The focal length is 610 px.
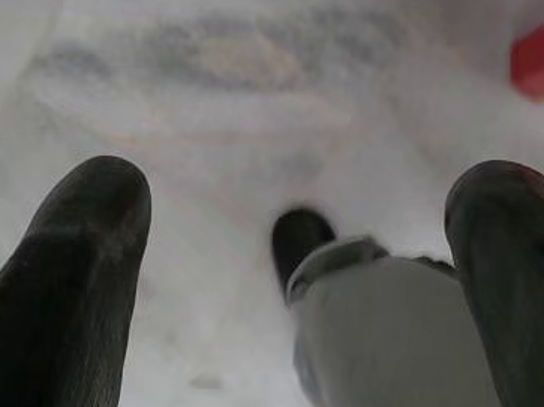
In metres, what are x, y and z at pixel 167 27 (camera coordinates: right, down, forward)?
(-0.106, -0.178, 0.606)

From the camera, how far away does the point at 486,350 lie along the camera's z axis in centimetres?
9.4

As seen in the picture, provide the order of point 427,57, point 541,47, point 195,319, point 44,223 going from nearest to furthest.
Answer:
1. point 44,223
2. point 541,47
3. point 427,57
4. point 195,319

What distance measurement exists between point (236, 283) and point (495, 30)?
36.5 cm

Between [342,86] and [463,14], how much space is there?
0.447ft

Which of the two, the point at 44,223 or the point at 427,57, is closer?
the point at 44,223

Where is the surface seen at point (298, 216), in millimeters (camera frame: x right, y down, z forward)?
(28, 12, 630)

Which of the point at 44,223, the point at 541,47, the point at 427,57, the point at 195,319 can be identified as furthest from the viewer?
the point at 195,319

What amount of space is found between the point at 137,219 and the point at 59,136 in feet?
1.886

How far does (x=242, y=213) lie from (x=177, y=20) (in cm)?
20.7

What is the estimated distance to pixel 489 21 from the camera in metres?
0.590

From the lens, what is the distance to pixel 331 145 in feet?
2.028

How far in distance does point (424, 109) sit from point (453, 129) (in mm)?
34

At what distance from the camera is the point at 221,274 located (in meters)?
0.650

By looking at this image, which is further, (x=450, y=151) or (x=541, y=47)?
(x=450, y=151)

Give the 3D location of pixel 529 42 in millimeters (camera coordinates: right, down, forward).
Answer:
(238, -149, 561)

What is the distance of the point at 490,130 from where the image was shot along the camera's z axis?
0.606 metres

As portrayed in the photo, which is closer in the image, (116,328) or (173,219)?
(116,328)

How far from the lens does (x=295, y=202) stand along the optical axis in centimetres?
63.1

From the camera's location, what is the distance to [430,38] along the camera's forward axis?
0.596 meters

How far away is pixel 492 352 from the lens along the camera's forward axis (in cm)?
9.0

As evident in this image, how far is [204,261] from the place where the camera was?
0.648 m

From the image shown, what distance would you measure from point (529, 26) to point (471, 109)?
0.319ft
